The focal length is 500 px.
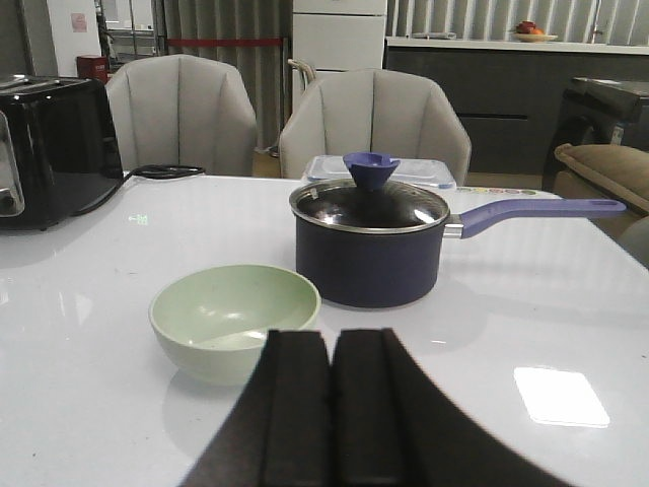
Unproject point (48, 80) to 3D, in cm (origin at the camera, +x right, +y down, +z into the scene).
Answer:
(-40.7, -22.5, 75.2)

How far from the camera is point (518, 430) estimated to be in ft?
1.181

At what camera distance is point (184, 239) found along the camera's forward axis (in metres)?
0.658

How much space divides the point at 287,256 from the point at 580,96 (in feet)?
6.147

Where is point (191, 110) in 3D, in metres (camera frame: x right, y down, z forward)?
(-0.397, -0.372, 1.533)

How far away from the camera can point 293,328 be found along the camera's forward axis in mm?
444

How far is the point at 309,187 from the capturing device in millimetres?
564

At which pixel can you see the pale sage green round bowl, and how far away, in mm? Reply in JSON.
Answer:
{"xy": [234, 317], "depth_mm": 473}

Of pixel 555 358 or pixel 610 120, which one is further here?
pixel 610 120

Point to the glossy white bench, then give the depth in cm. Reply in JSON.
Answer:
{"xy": [568, 303], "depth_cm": 53.2}

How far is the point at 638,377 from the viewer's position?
1.380 ft

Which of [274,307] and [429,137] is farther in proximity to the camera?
[429,137]

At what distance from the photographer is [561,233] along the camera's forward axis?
714mm

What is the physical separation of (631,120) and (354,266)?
154.0 cm

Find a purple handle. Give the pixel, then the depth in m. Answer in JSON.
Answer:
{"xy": [537, 208], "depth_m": 0.512}

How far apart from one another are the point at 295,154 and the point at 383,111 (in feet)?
0.900

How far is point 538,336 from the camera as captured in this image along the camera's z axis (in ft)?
1.553

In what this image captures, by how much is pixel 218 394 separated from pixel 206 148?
1.253m

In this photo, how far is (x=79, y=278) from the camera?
1.815ft
